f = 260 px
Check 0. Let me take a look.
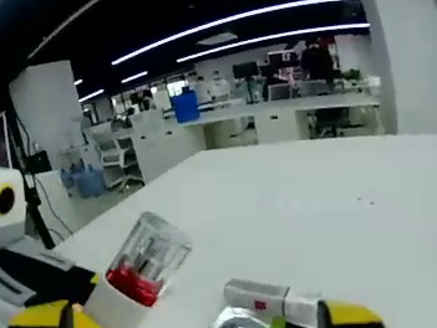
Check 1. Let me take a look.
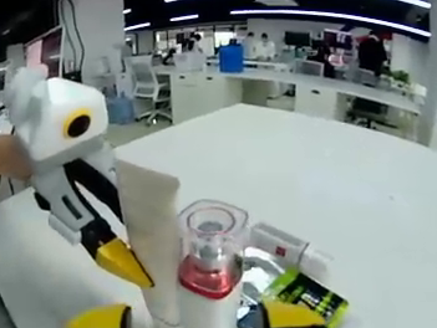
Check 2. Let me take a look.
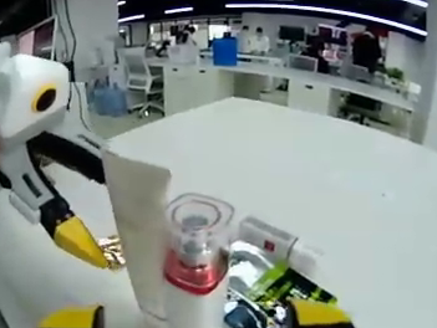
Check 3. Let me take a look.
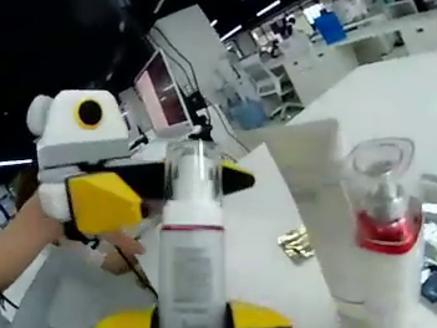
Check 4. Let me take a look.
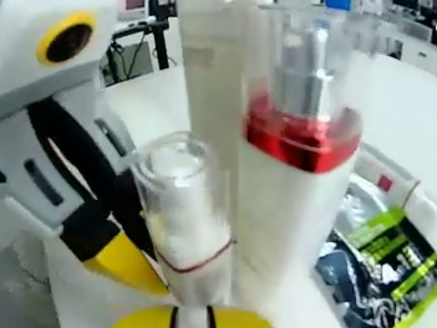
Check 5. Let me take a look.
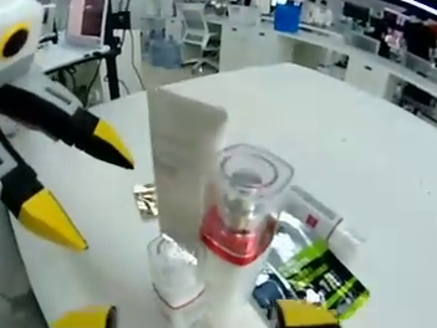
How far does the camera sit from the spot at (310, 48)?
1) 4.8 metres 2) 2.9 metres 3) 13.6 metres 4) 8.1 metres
2
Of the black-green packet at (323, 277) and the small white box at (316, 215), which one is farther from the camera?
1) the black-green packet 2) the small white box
2
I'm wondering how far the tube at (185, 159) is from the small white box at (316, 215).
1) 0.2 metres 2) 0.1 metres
1
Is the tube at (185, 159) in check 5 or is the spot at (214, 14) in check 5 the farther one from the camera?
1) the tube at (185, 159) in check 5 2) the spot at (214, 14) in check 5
2
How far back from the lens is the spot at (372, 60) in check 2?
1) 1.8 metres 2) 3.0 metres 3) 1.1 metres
2
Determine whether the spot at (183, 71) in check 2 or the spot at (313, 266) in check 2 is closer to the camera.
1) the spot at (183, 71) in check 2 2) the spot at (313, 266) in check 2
2
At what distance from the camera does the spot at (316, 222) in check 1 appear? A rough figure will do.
0.4 metres
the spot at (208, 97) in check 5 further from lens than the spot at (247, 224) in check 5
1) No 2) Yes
2
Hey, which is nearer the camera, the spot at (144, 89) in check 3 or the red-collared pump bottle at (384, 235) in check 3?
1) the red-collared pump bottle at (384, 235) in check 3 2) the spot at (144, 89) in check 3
1
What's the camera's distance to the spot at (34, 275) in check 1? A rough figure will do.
0.3 metres
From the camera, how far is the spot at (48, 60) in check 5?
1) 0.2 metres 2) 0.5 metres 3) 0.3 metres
2
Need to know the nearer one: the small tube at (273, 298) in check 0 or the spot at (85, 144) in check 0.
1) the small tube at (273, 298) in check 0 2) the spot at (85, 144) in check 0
1
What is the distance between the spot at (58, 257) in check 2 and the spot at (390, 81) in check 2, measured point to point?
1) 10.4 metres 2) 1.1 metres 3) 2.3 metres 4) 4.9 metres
4
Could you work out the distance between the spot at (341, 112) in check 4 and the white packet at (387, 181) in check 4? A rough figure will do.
0.2 metres
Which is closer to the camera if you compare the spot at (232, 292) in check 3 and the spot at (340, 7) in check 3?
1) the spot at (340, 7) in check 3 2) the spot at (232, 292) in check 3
2
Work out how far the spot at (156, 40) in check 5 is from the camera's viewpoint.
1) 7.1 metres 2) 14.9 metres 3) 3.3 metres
3
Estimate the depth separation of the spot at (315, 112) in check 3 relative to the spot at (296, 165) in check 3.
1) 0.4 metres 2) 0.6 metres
2
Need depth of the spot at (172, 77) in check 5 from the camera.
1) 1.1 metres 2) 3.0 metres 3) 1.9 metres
2
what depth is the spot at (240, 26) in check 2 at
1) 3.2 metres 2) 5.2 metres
2
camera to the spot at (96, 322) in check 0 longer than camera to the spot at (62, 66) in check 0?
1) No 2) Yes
1
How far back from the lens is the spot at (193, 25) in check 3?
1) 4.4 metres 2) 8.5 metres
1
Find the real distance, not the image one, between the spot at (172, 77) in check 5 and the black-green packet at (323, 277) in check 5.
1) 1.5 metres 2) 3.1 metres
2
